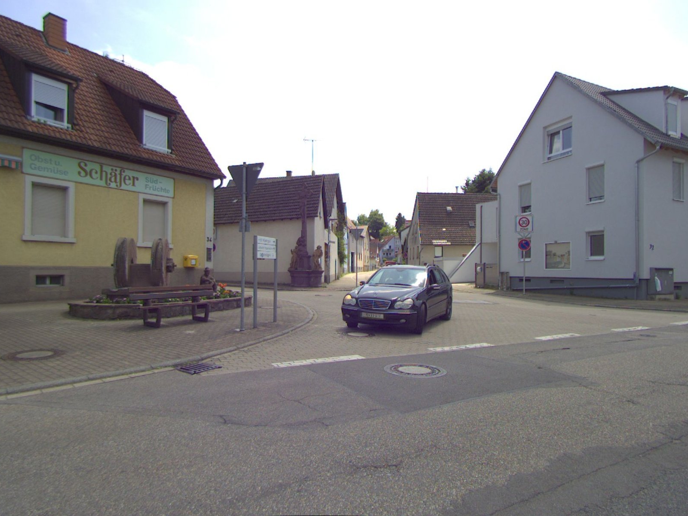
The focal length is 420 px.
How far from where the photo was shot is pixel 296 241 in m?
24.5

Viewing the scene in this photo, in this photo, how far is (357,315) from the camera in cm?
873

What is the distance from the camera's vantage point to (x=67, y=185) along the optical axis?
502 inches

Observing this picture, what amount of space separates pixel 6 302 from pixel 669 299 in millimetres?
23185

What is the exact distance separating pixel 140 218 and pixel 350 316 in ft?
33.1

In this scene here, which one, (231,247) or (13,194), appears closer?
(13,194)

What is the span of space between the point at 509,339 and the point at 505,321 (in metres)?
2.45

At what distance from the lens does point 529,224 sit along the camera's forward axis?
22.9 m

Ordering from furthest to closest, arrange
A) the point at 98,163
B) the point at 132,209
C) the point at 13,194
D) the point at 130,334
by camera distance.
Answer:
the point at 132,209, the point at 98,163, the point at 13,194, the point at 130,334

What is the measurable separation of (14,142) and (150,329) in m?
8.29

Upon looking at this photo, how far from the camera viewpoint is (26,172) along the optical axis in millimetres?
11846

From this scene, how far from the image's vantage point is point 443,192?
162ft

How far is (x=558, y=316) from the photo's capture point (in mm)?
12024

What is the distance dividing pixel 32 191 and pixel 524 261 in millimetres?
23463

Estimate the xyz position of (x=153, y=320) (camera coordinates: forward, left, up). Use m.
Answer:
(8.26, 3.82, -1.19)

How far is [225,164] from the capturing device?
8.39m

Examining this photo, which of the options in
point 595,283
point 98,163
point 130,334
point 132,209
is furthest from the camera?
point 595,283

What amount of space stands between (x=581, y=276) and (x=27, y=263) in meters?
23.2

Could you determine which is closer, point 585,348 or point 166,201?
point 585,348

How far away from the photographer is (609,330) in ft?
32.5

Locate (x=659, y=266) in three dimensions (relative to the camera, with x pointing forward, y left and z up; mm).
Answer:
(19360, -13805, -353)

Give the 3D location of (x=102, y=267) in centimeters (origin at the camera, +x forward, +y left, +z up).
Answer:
(1358, 800, -30)

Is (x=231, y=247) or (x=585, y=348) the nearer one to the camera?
(x=585, y=348)
